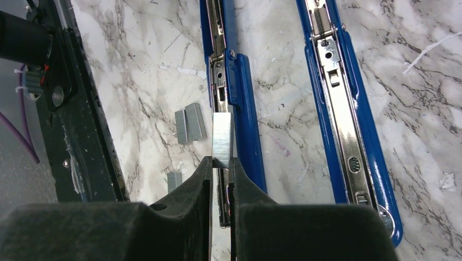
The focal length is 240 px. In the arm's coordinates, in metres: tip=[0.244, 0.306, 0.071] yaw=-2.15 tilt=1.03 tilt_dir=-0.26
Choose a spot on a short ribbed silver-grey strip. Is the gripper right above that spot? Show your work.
Short ribbed silver-grey strip: at (223, 123)
Spot straight below the gripper: (254, 159)
Offset right in the picture ≈ 0.001 m
Offset up in the picture ≈ 0.024 m
Picture right, in the arm's axes = (cos(yaw), sin(yaw)) = (cos(-2.15), sin(-2.15)) = (-0.547, -0.837)
Picture up, in the arm's axes = (-sin(yaw), cos(yaw)) = (0.837, -0.547)
Move = offset right · picture right + offset up · picture up = 0.001 · (-0.547, -0.837) + 0.024 · (0.837, -0.547) = (0.020, -0.014) m
New position = tip + move = (0.244, 0.306) + (0.020, -0.014) = (0.264, 0.292) m
Distance to move = √(0.020² + (-0.014)²) = 0.024 m
Lined up (within 0.02 m)? 0.024 ≥ 0.02, so no
